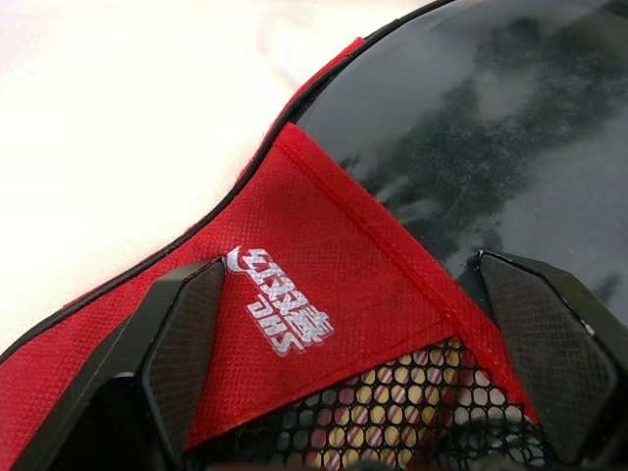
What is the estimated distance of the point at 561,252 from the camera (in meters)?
0.102

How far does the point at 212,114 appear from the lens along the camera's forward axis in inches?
6.17

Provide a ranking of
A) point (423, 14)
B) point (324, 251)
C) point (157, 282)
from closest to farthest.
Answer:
point (157, 282) < point (324, 251) < point (423, 14)

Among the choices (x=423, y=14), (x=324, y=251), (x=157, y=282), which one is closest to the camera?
(x=157, y=282)

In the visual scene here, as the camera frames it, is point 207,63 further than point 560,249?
Yes

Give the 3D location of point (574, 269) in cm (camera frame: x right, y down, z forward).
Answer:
(7.0, 0.9, 10.0)

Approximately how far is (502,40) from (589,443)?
119 millimetres

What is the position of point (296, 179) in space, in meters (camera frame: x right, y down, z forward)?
(-0.003, -0.016, 0.113)

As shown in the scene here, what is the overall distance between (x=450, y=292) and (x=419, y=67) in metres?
0.075

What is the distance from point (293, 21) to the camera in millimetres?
182

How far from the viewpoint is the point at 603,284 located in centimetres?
9.8

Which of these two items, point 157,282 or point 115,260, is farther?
point 115,260

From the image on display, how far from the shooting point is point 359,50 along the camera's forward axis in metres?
0.133

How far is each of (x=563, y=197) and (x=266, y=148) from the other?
88mm

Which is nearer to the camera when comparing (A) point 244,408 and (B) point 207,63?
(A) point 244,408

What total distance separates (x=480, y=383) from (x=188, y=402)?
6.5cm

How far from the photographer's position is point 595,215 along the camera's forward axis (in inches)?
4.11

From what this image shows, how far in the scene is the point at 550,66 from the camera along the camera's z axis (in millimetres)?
123

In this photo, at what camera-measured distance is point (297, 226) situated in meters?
0.107

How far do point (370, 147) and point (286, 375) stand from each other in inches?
2.72

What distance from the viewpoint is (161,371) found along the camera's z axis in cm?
6.4

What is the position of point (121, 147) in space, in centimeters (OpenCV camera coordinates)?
(-7.3, -3.4, 15.0)
